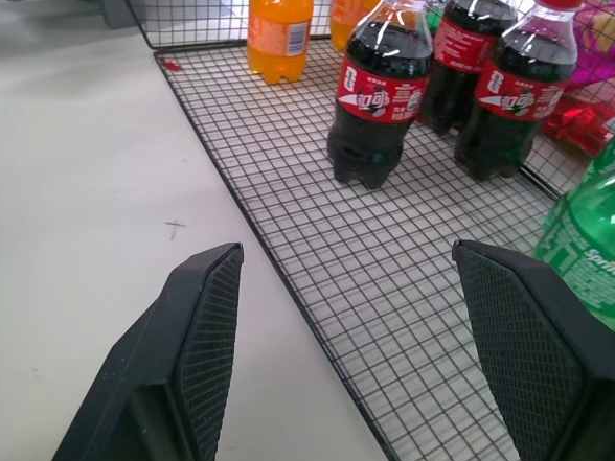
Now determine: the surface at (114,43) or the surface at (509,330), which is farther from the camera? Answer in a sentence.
Comparing the surface at (114,43) with the surface at (509,330), the object at greater depth is the surface at (114,43).
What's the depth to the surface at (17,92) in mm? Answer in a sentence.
The camera sees the surface at (17,92) at a depth of 366mm.
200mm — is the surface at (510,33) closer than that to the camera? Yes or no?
no
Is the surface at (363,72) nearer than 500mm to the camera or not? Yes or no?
yes
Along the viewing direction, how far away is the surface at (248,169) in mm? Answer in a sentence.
The range from the camera to the surface at (248,169) is 341mm.
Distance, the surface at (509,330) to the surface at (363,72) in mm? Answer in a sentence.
Measured point to point, the surface at (509,330) and the surface at (363,72) are 230mm apart.
